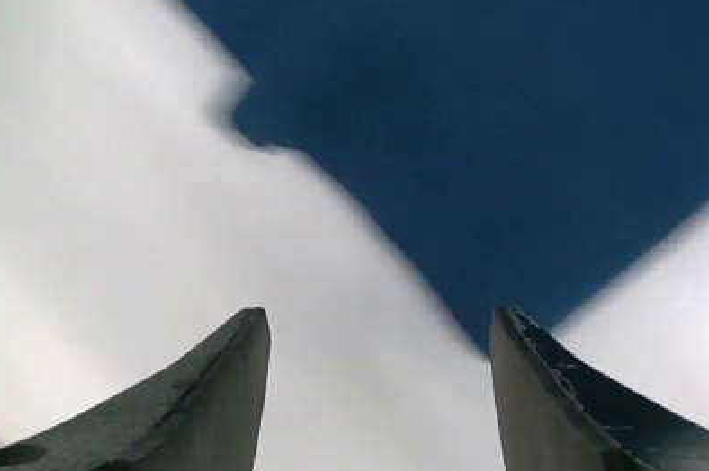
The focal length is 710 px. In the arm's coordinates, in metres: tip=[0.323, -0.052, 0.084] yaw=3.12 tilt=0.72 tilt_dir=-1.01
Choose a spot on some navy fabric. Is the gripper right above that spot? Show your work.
Navy fabric: pixel (533, 24)
Where the gripper would land: (485, 238)
Offset right in the picture ≈ 0.012 m
Offset up in the picture ≈ 0.061 m
Picture right, in the arm's axes = (cos(yaw), sin(yaw)) = (cos(3.12), sin(3.12)) = (-1.000, 0.022)
Picture up, in the arm's axes = (-sin(yaw), cos(yaw)) = (-0.022, -1.000)
Move = offset right * picture right + offset up * picture up = 0.012 * (-1.000, 0.022) + 0.061 * (-0.022, -1.000) = (-0.013, -0.061) m
Goal = tip + move = (0.323, -0.052) + (-0.013, -0.061) = (0.310, -0.113) m
Length of the move = sqrt((-0.013)^2 + (-0.061)^2) = 0.062 m
Lined up (within 0.02 m)? 0.062 >= 0.02, so no
